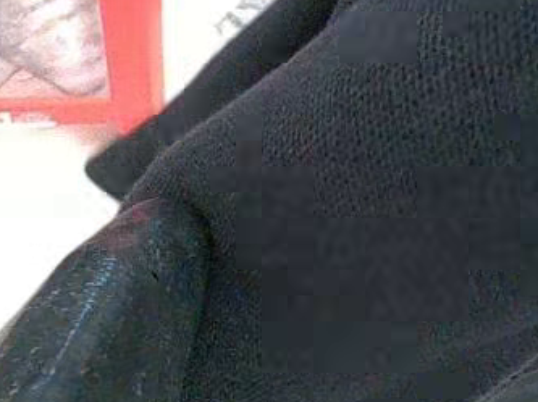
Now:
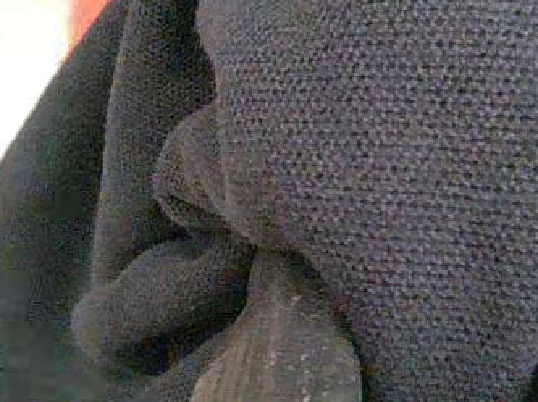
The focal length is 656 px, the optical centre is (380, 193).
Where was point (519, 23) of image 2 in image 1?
out of view
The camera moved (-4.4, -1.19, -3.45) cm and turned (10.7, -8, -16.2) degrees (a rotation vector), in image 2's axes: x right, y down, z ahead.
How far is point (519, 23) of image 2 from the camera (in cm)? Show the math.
In image 1: out of view, so can't triangulate
Depth ≈ 6.1 cm
